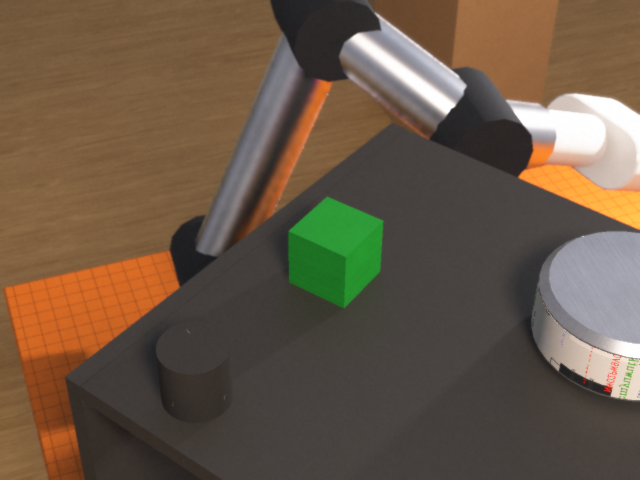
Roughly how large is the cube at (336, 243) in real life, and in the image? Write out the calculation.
Actual size: about 4.6 cm
Opposite edges: (315, 294), (352, 208)
Size in pixels = sqrt((352 - 315)^2 + (294 - 208)^2) = 94 px
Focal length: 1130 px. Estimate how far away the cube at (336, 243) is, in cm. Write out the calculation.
Distance = focal length * actual size / size in pixels = 1130 * 4.6 / 94 = 55.3 cm
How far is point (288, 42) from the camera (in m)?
0.857
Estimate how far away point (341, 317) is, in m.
0.544
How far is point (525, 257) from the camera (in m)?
0.580
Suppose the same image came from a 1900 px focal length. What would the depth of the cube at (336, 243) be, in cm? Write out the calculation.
Distance = focal length * actual size / size in pixels = 1900 * 4.6 / 94 = 93.0 cm
